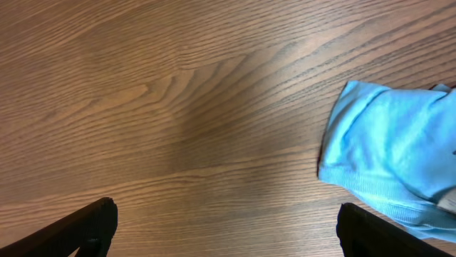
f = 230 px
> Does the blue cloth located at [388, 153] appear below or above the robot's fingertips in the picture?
Above
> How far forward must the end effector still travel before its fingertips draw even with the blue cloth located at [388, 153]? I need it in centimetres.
15.1 cm
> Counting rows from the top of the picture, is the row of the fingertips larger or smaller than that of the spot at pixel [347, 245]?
Smaller
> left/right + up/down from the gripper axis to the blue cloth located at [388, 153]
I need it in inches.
Right by 7.1 in, then down by 2.6 in
